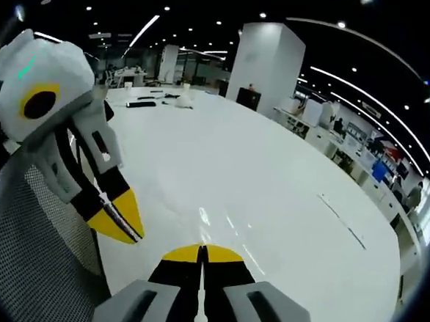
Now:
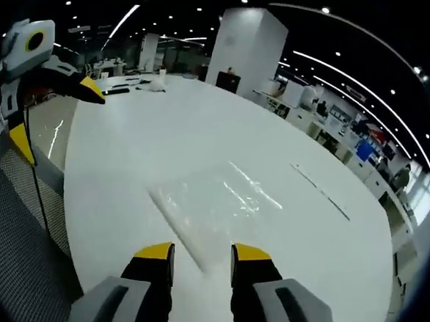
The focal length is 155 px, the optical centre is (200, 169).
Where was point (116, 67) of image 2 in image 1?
[137, 77]
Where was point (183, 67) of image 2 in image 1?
[203, 79]
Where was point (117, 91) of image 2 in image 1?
[142, 104]
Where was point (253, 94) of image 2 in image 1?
[273, 111]
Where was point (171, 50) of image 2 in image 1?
[190, 63]
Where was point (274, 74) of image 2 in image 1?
[293, 91]
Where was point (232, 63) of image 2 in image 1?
[253, 79]
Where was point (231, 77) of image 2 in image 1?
[252, 93]
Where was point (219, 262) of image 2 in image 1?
hidden
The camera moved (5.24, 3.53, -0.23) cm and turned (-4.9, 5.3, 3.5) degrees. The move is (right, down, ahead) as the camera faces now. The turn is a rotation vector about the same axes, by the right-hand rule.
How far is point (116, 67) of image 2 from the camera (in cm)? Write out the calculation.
Match in image 1: (137, 77)
Lens distortion: too large to triangulate
Depth by eye: about 318.4 cm
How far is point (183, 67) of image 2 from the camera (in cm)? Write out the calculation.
Match in image 1: (203, 79)
Lens distortion: too large to triangulate
Depth by eye: about 442.4 cm
